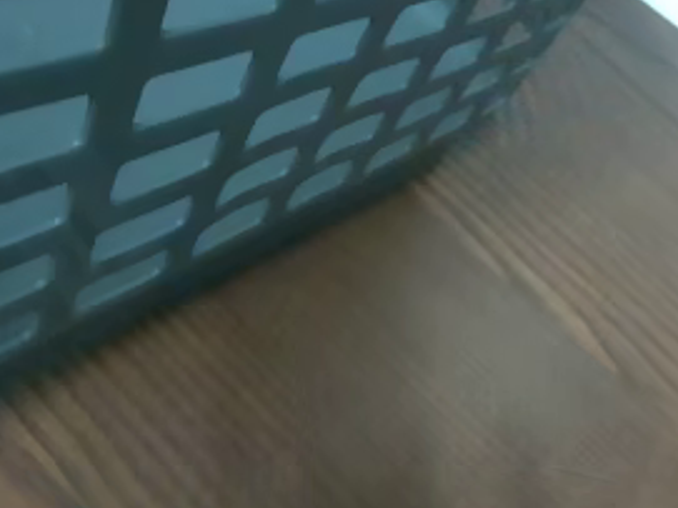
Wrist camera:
Q1. Tell me the distance from the viewpoint to the spot at x=136, y=261. Reply in plain English.
A1. The spot at x=136, y=261 lies at roughly 21.0 cm from the camera.

Q2. the depth at the spot at x=203, y=103? Reply in plain English.
A2. Seen from the camera, the spot at x=203, y=103 lies at a depth of 17.2 cm.

Q3. Depth reading at the spot at x=161, y=324? Reply in plain English.
A3. The spot at x=161, y=324 has a depth from the camera of 27.0 cm.

Q4. what depth is the spot at x=411, y=173 at
Reply in plain English.
A4. From the viewpoint of this photo, the spot at x=411, y=173 is 33.4 cm away.

Q5. Between the spot at x=656, y=91 and the spot at x=361, y=411, which is nearer the lens? Reply in plain English.
A5. The spot at x=361, y=411 and the spot at x=656, y=91 differ in depth, and the closer of them is the spot at x=361, y=411.

